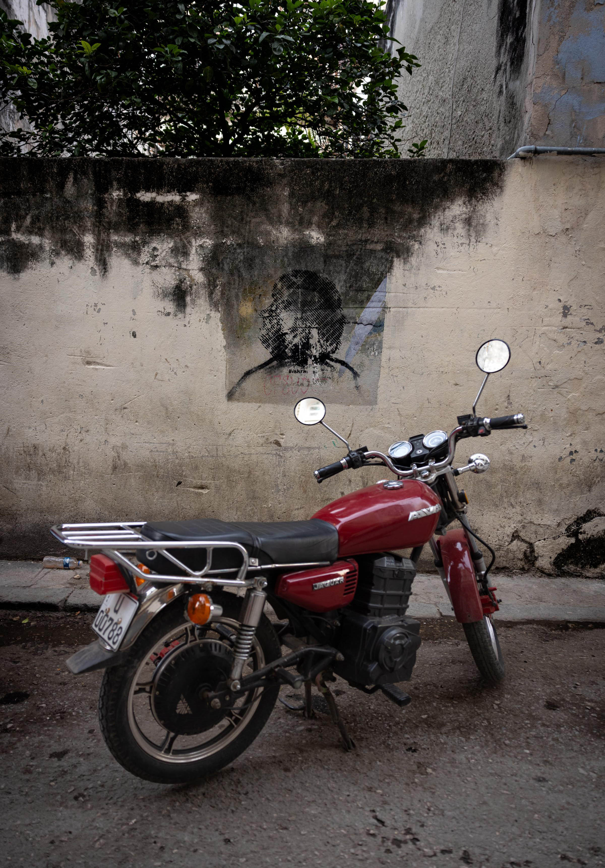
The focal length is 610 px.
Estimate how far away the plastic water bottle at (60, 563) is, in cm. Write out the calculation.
Endpoints: (42, 562), (82, 563)
Physical span ≈ 29.0 cm
Span in the image = √((82 − 42)² + (563 − 562)²) = 40 px
Distance from the camera = focal length × physical span ÷ span in the image = 610 × 29.0 ÷ 40 = 442.2 cm
